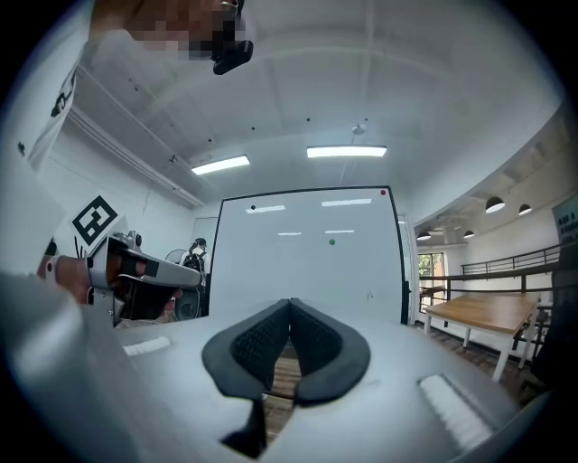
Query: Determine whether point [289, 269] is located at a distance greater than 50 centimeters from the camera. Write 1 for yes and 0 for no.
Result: 1
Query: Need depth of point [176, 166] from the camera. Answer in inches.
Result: 94.4 inches
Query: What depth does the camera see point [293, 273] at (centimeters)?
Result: 72.1 centimeters
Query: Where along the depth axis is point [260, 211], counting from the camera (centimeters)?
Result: 87.5 centimeters
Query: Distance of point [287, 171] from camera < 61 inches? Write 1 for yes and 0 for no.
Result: 0
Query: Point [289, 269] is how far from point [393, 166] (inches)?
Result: 139.0 inches
